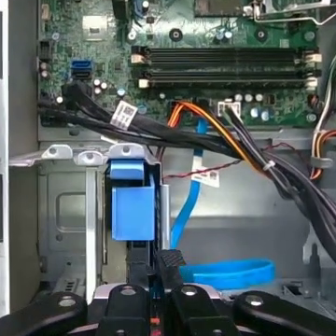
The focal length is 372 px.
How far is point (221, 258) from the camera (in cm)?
34.0
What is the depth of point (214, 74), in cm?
31.2
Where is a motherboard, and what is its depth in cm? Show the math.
Location: (206, 8)
Edges: (40, 12), (298, 12)
Apparent size = 298 - 40 = 258 px
True size ≈ 22.1 cm
Distance = focal length · true size / apparent size = 372 · 22.1 / 258 = 31.9 cm
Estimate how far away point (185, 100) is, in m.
0.317
